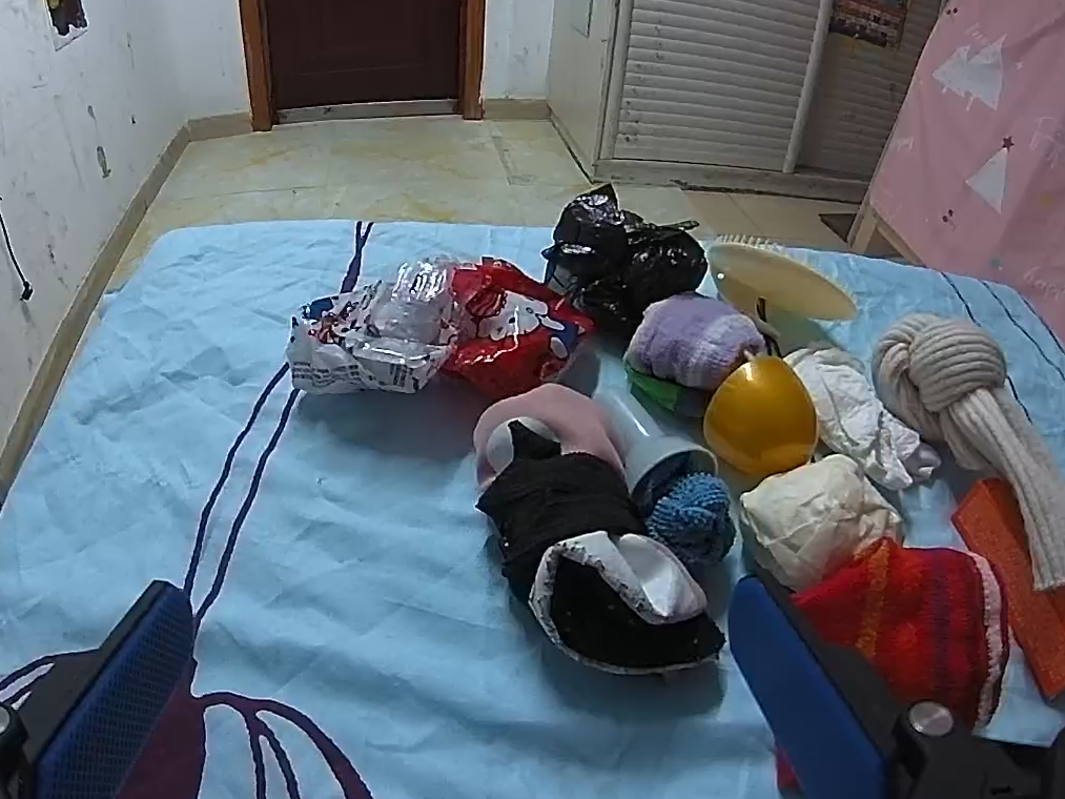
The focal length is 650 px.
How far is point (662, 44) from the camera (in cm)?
167.0
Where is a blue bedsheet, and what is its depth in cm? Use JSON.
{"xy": [348, 593], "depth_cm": 18.5}
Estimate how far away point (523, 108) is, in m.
2.394
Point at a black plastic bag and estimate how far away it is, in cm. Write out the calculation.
Pixel: (621, 257)
Edge pixels: (552, 233), (683, 293)
Size in pixels = sqrt((683 - 552)**2 + (293 - 233)**2) = 144 px
Physical size ~ 6.3 cm
Depth = focal length * physical size / size in pixels = 650 * 6.3 / 144 = 28.4 cm
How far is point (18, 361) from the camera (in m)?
1.132
